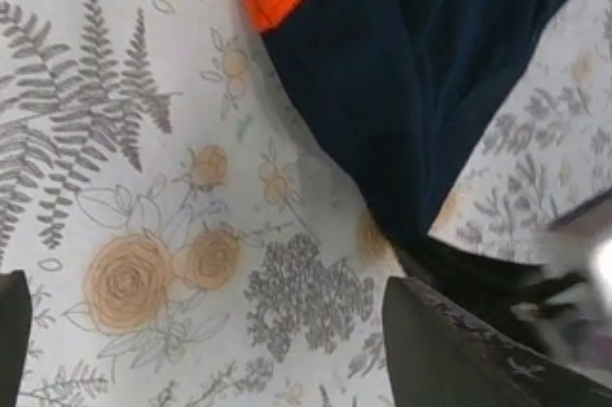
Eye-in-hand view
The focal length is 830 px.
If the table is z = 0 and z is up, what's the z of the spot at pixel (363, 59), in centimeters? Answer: Its height is 2.7 centimetres.
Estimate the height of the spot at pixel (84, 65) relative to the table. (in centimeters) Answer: Its height is 0.0 centimetres.
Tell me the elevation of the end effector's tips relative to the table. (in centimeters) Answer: The drop is 15.4 centimetres.
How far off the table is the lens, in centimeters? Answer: It's 27.0 centimetres up.
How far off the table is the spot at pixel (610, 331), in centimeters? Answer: It's 17.0 centimetres up.
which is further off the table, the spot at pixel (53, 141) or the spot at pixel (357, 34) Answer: The spot at pixel (357, 34) is higher.
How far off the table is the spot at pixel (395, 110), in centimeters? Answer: It's 3.4 centimetres up.
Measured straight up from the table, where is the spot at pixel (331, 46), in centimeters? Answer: Its height is 2.1 centimetres.
